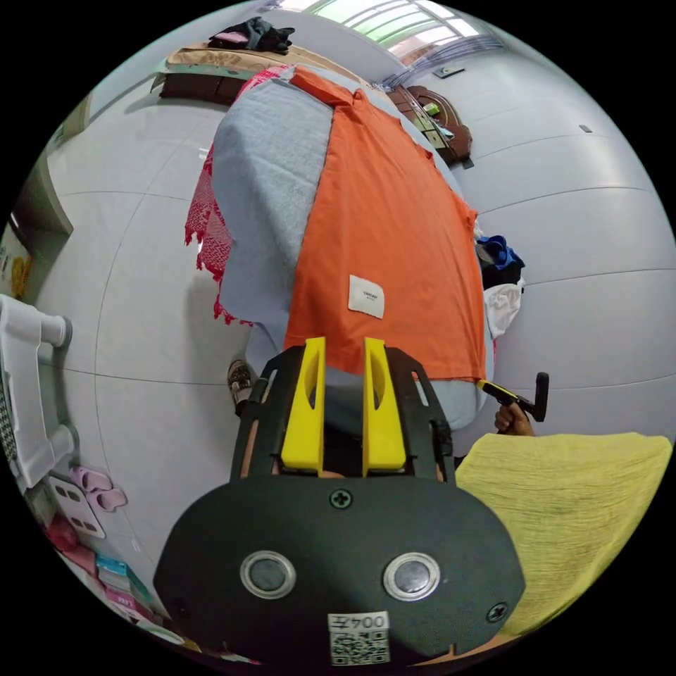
Depth check: is pixel (421, 179) in front of pixel (399, 493) from the camera's point of view?
no
How far apart, point to point, are pixel (338, 274) and pixel (399, 493) in centimeters?
23.2 cm
Out of pixel (286, 296) and pixel (490, 206), which one is the farther away?
pixel (490, 206)
